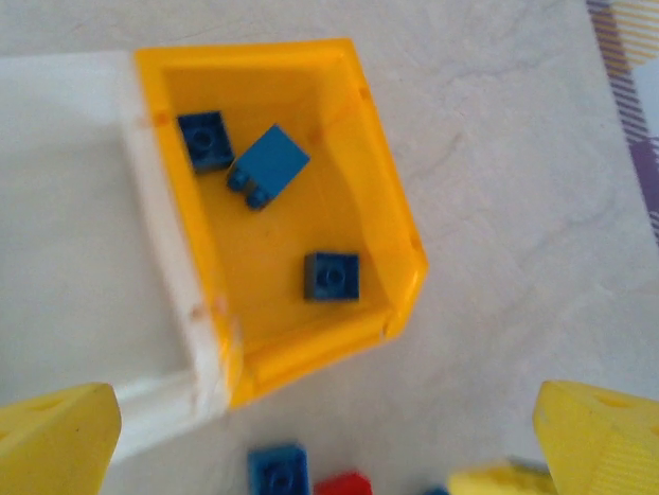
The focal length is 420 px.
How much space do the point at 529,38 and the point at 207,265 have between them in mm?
416

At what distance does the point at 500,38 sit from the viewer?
40.6cm

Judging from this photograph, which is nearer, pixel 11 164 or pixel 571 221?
pixel 11 164

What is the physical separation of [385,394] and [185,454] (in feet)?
0.450

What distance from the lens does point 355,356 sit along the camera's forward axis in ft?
0.960

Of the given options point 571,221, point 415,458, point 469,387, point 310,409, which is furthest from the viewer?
point 571,221

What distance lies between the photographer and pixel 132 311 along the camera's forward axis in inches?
9.41

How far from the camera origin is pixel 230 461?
24.9 centimetres

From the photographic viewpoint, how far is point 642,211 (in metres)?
0.457

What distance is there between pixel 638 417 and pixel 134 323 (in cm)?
23.6

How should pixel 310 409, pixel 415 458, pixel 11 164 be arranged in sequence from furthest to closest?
pixel 415 458 > pixel 310 409 > pixel 11 164

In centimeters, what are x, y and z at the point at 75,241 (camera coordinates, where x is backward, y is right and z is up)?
(-23.2, -14.4, 0.4)

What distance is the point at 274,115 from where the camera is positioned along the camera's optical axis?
282 millimetres

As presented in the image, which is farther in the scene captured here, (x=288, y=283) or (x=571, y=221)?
(x=571, y=221)

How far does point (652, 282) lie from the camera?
443 mm

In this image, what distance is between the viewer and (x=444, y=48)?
37.3cm

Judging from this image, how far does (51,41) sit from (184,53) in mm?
113

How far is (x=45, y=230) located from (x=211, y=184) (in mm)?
96

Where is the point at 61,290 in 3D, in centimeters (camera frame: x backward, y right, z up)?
(-22.6, -14.8, -2.4)

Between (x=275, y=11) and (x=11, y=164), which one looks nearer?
(x=11, y=164)

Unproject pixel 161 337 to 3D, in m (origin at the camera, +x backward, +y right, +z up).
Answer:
(-0.243, -0.099, -0.053)

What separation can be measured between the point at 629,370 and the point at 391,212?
0.340 meters

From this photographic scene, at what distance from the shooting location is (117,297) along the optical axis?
23.7 cm
